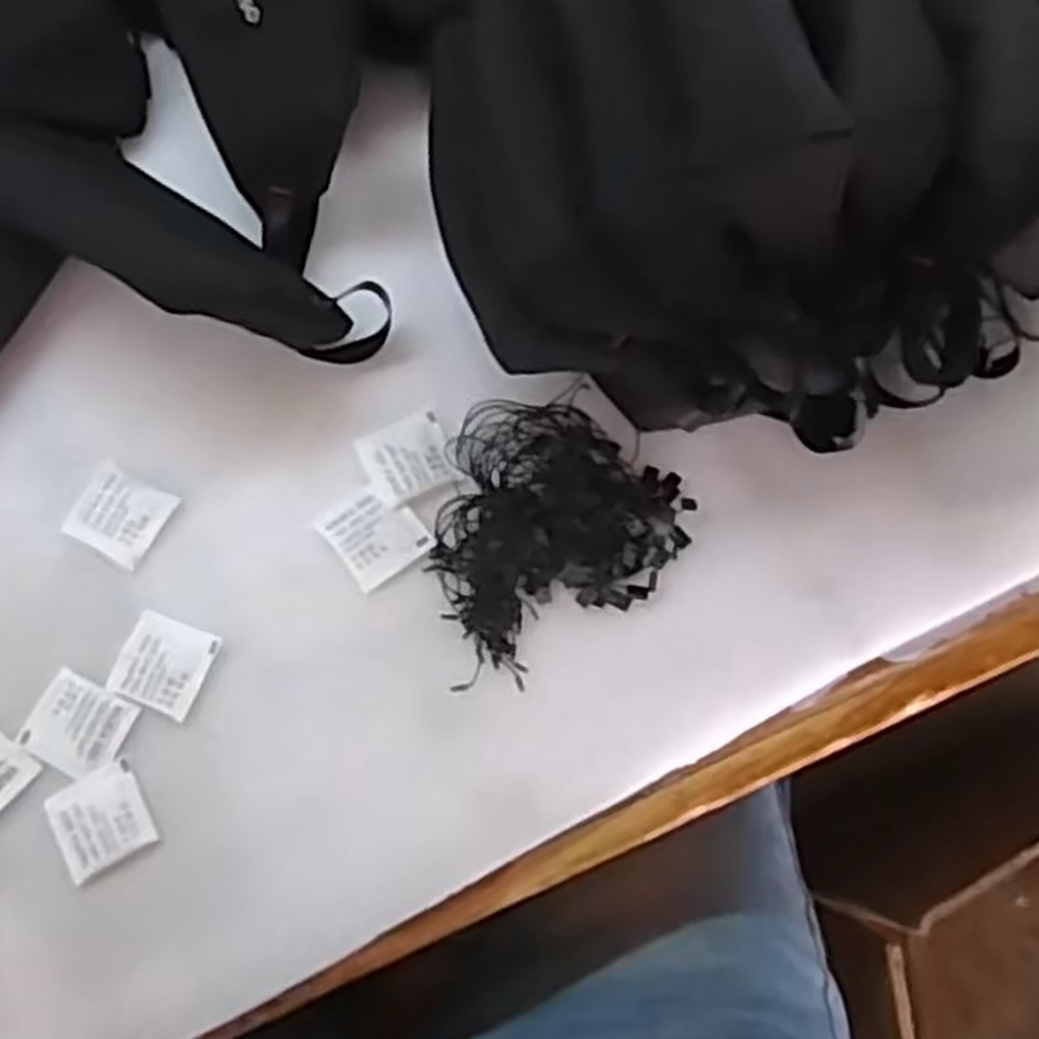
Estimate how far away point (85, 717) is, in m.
0.46
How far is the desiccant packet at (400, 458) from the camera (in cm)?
50.3
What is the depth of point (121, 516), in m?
0.49
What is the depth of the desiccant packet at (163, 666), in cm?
46.8
